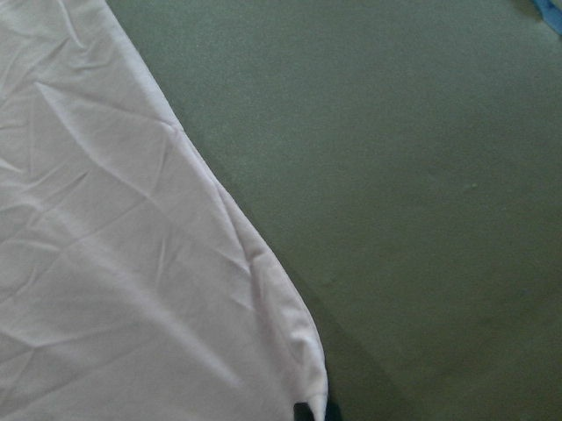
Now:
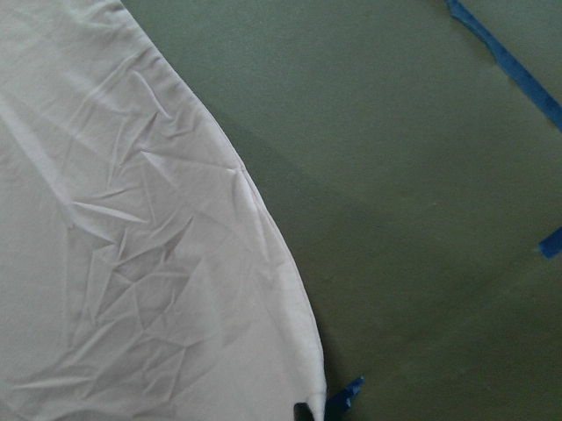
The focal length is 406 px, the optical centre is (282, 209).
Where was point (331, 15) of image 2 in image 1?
out of view
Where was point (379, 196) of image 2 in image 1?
[399, 174]
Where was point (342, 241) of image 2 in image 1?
[348, 231]
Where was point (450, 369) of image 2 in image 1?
[504, 418]
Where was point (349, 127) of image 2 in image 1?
[358, 86]
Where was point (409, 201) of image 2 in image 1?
[439, 180]
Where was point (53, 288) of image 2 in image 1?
out of view
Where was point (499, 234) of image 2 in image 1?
[561, 227]
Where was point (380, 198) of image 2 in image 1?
[400, 176]
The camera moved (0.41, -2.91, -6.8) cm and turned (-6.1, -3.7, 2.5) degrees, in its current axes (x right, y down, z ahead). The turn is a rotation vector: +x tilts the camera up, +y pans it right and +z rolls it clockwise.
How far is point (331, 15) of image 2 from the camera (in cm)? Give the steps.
Same point in image 1: out of view, so can't triangulate
Depth by eye ≈ 26.2 cm
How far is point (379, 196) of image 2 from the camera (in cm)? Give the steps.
Same point in image 1: (399, 174)
Lens distortion: small
Corrected for the turn = (399, 174) rotated by (6.1, 3.7, -2.5) degrees = (427, 123)
Parallax in y = 123 − 196 = -73 px
Pixels from centre = 123 − 209 = -86 px
Depth = (focal length × move down − pixels from centre × move ahead) ÷ parallax = (406 × (-2.91) − (-86) × (-6.8)) ÷ (-73) = (-1181.46 − 584.8) ÷ (-73) = -1766.26 ÷ (-73) = 24.2 cm
